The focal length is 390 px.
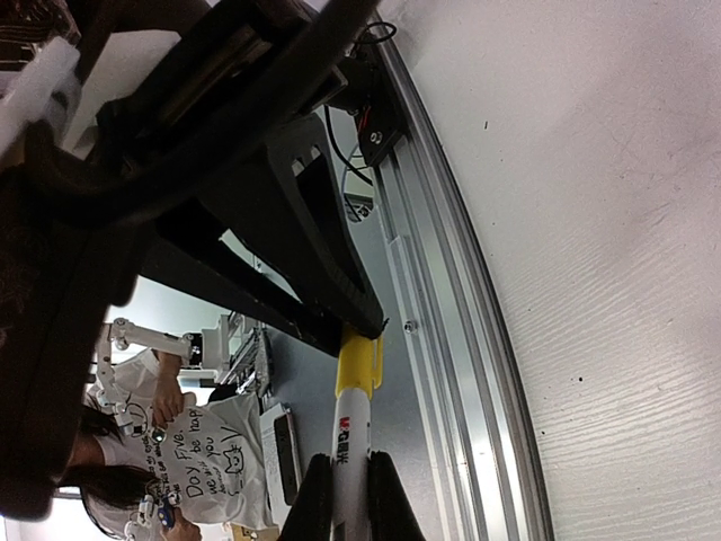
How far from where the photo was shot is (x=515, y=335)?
251 millimetres

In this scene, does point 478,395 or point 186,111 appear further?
point 478,395

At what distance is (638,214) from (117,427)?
104.7 cm

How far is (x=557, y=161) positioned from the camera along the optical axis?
227 mm

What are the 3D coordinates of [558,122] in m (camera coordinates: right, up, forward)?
(0.140, 0.101, 0.225)

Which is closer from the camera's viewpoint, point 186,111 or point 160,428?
point 186,111

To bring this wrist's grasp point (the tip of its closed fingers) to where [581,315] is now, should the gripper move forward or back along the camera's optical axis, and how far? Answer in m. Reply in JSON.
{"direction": "forward", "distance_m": 0.111}

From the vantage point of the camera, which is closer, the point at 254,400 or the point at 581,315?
the point at 581,315

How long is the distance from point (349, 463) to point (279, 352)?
0.586 m

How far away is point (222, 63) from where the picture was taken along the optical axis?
0.078 metres

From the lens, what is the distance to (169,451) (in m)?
0.809

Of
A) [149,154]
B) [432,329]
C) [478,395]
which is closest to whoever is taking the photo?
[149,154]

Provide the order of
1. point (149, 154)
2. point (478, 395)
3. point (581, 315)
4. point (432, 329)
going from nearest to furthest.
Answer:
point (149, 154)
point (581, 315)
point (478, 395)
point (432, 329)

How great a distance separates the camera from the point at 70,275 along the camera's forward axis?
38 millimetres

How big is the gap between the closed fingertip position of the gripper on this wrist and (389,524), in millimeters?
28

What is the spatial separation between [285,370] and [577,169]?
534 millimetres

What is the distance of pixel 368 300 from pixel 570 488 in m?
0.191

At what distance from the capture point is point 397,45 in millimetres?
416

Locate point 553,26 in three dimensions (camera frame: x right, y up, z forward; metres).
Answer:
(0.149, 0.181, 0.222)

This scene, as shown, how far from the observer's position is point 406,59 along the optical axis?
396 mm

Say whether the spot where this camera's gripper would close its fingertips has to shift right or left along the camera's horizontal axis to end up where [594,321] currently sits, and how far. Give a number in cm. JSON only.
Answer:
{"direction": "right", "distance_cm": 14.0}

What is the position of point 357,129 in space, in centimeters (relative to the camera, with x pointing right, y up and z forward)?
(0.7, 16.6, 43.4)

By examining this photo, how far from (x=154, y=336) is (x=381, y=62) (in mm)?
811

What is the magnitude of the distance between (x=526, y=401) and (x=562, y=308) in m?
0.068

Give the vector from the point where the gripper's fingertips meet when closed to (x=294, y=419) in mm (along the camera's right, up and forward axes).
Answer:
(-92, -181, 479)

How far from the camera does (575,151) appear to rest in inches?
8.42

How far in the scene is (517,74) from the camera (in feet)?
0.840
